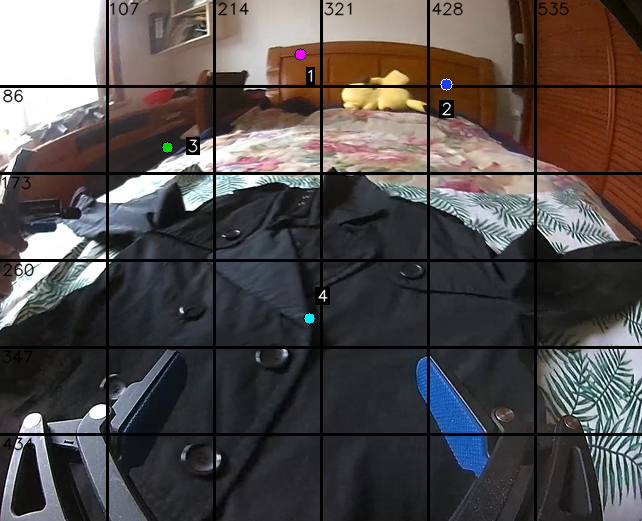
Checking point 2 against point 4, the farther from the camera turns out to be point 2.
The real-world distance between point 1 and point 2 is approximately ninety-two centimetres.
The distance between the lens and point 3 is one hundred thirty-four centimetres.
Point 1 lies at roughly one hundred forty-two centimetres from the camera.
